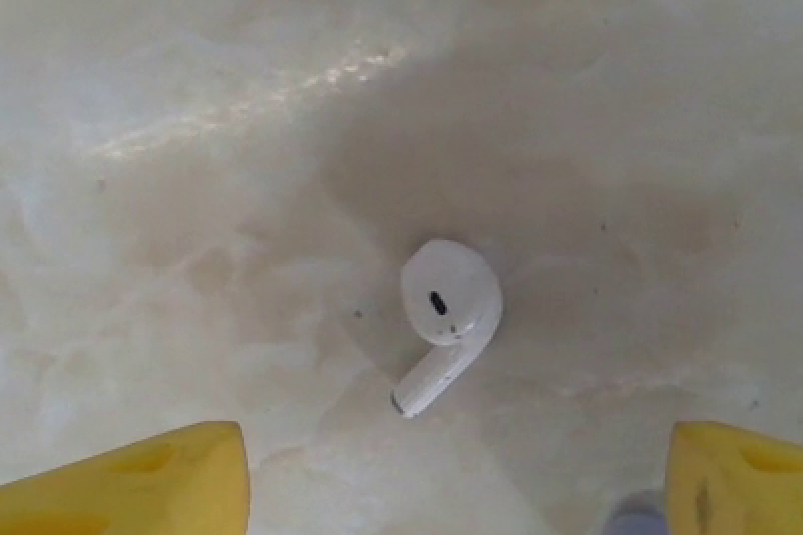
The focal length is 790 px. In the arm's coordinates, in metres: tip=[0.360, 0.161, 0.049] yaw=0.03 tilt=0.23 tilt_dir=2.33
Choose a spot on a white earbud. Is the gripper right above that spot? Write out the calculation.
White earbud: pixel (454, 300)
Spot straight below the gripper: (488, 327)
Error right in the picture ≈ -0.005 m
Error up in the picture ≈ 0.005 m
Picture right, in the arm's axes = (cos(yaw), sin(yaw)) = (cos(0.03), sin(0.03)) = (1.000, 0.030)
Picture up, in the arm's axes = (-sin(yaw), cos(yaw)) = (-0.030, 1.000)
Move = error right · picture right + error up · picture up = -0.005 · (1.000, 0.030) + 0.005 · (-0.030, 1.000) = (-0.005, 0.005) m
Goal = tip + move = (0.360, 0.161) + (-0.005, 0.005) = (0.355, 0.166) m
Length of the move = √((-0.005)² + 0.005²) = 0.007 m
Lined up (within 0.02 m)? 0.007 < 0.02, so yes
